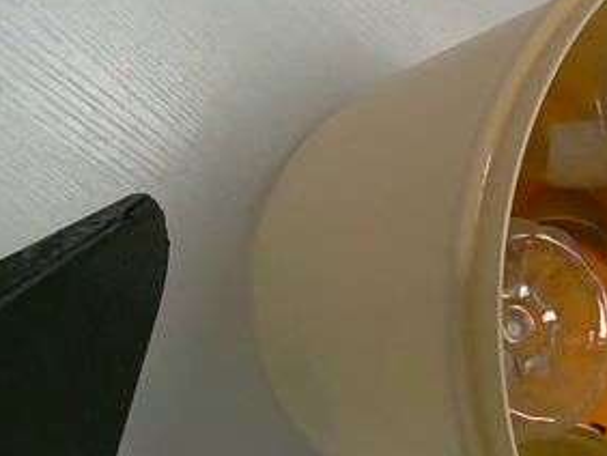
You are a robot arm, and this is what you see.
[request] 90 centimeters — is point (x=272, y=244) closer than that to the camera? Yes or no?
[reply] yes
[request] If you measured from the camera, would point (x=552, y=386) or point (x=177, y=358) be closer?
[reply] point (x=552, y=386)
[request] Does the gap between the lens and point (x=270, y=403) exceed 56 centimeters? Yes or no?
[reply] no
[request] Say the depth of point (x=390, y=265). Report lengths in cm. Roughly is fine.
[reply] 24
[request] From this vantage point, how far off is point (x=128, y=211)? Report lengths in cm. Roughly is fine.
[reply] 14
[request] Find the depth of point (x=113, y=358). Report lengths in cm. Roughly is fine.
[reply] 13
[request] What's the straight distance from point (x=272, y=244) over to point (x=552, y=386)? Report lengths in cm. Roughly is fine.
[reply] 18
